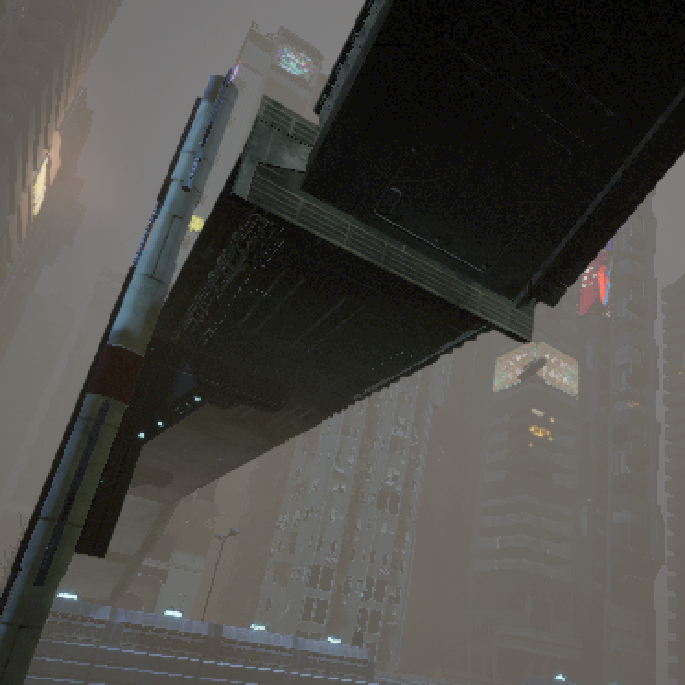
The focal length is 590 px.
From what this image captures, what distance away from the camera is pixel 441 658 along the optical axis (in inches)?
2699

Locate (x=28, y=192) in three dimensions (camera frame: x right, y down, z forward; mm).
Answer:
(-35502, -16647, 73509)

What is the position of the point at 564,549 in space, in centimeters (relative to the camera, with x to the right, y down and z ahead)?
(2850, 2662, 7085)

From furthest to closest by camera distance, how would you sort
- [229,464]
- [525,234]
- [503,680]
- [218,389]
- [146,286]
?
1. [503,680]
2. [229,464]
3. [218,389]
4. [146,286]
5. [525,234]

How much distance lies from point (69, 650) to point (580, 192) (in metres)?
36.3

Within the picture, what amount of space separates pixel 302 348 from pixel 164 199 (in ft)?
18.0

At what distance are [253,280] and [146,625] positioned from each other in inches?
1268

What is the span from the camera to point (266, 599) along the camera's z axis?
204 ft

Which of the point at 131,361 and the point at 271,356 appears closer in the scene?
the point at 131,361

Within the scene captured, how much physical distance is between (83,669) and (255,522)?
38039 millimetres

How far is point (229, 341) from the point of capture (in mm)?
13730

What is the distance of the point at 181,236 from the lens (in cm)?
1442

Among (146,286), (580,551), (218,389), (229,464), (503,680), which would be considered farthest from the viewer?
(580,551)

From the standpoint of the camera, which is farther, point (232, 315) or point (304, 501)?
point (304, 501)

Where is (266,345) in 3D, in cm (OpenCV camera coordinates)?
(-166, 12, 1352)

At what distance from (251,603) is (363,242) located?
64896mm

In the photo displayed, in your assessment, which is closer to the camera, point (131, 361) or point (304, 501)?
point (131, 361)

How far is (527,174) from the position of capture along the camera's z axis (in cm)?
915

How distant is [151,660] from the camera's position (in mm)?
34517

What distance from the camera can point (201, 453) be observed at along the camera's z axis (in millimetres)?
23242

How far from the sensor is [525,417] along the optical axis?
7676 centimetres

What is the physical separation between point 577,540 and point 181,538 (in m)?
48.9

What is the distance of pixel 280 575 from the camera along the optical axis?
6380 cm
